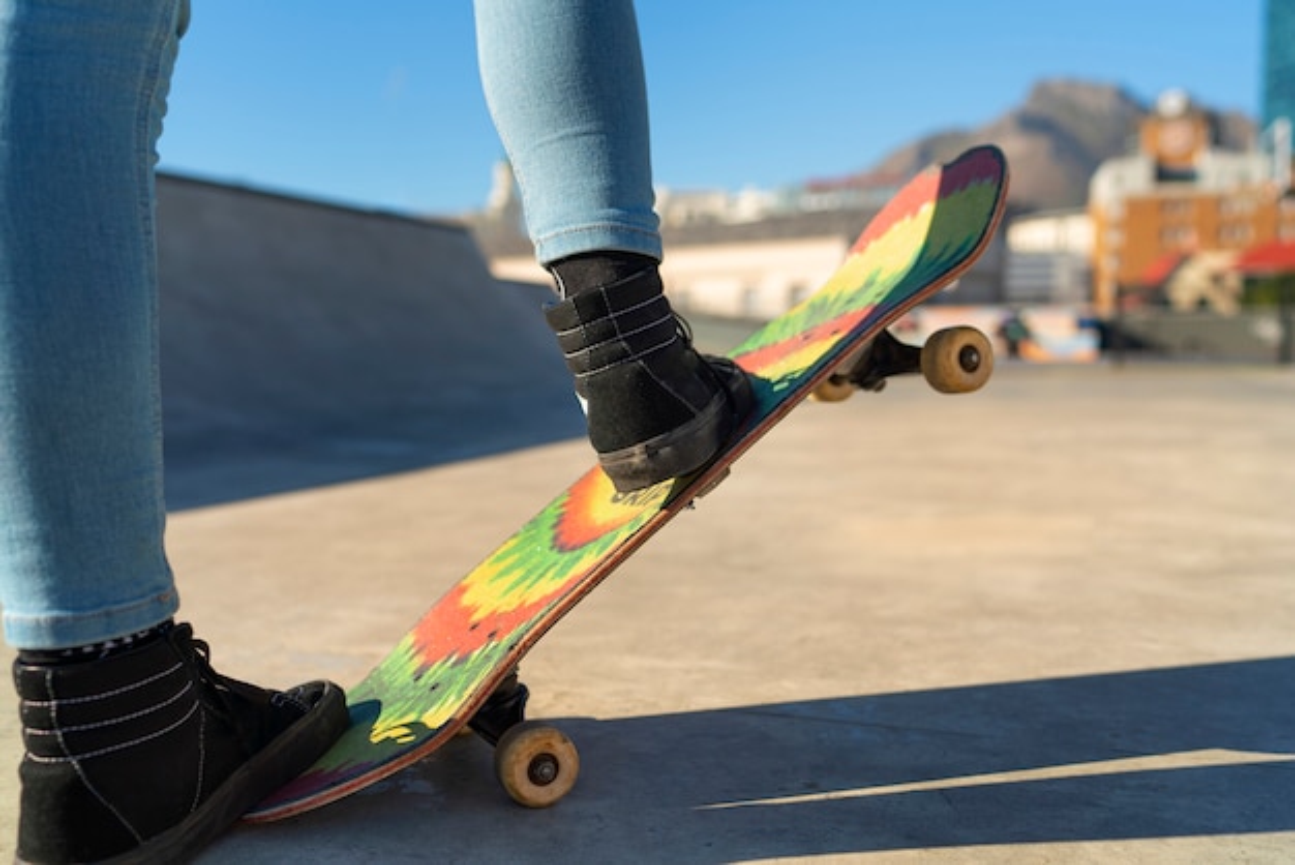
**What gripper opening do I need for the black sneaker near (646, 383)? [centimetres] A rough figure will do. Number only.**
10

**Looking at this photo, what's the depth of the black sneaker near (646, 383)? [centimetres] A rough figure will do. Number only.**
107

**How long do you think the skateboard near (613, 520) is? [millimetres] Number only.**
748

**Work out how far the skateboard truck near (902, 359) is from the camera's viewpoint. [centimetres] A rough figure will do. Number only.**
129

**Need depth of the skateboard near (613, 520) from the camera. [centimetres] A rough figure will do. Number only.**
117

